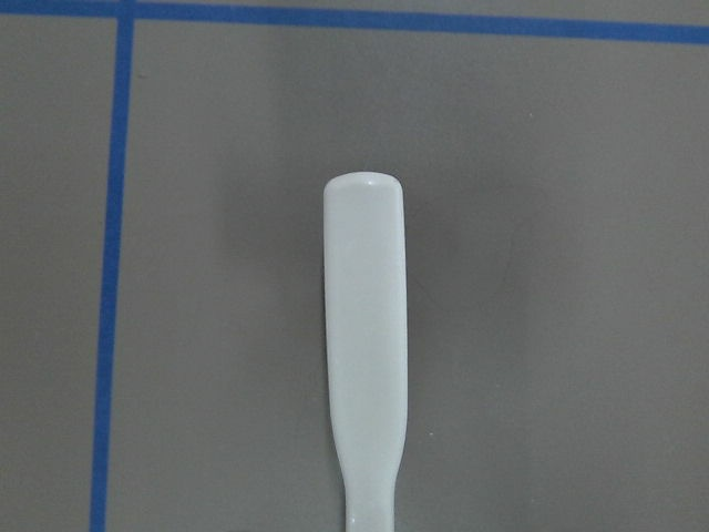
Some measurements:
Q1. How far back is the point at <181, 492> relative to the point at <328, 282>, as seen by the camera? Round it. Say it as you would aloud.
A1. Two inches

Q2. Could you tell me how far apart the point at <311, 231> and the point at <181, 492> really are? Round it. Say it as you would aloud.
A2. Seven inches

Q3. I need the actual distance from the point at <11, 153> to the point at <273, 452>, not the on-screen one. Round it. Say it as you would aloud.
A3. Nine inches

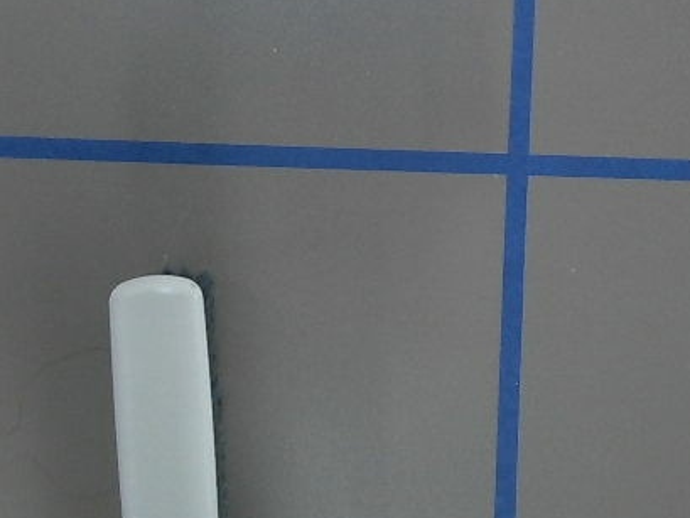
Q4. Could you tell me how far apart the point at <213, 164> and the point at <609, 132> really are? Round it. Say it as you would aloud.
A4. Seven inches

Q5. I need the actual distance from the point at <532, 473> to the point at <17, 402>, not the on-screen one. Round it. Say it as you would aloud.
A5. Ten inches

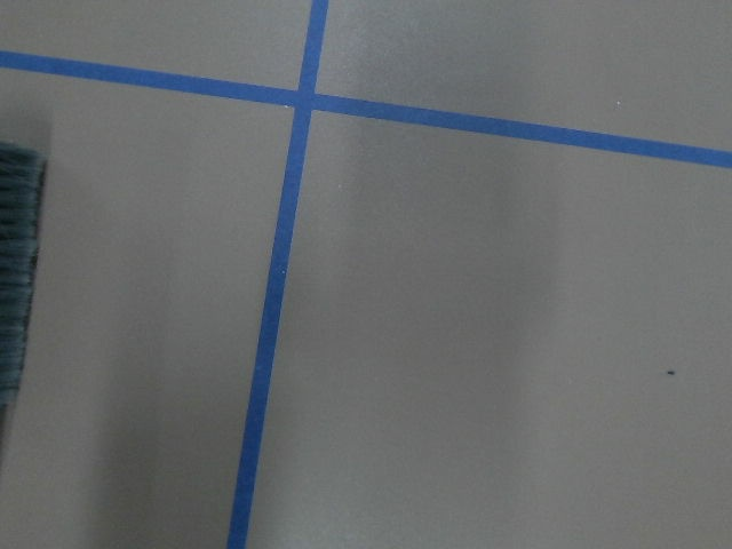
Q6. Could you tell me how far apart the point at <260, 373> and the point at <189, 480> really are? Round it. Say it as you would aloud.
A6. Three inches

Q7. I need the actual distance from the point at <615, 305> to the point at <98, 227>, not the on-screen one. Round it. Say it as you would aloud.
A7. Twelve inches

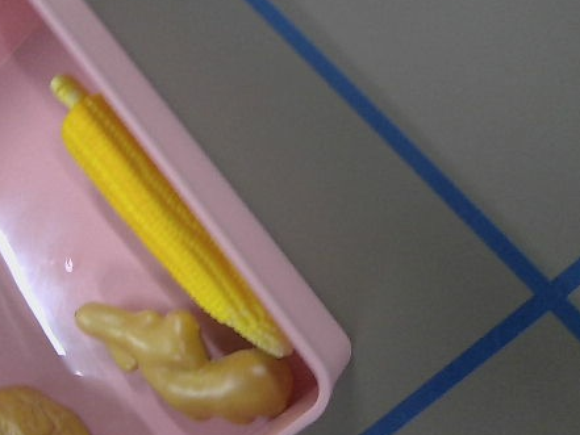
Q8. Could you tell me how far apart the point at <334, 226> and the point at <213, 325> really are? Round it. Say it as you would aloud.
A8. Four inches

Q9. I need the actual distance from the point at <499, 256> to the point at <199, 118>, not the on-screen one. Round it. Say it as you would aloud.
A9. Seven inches

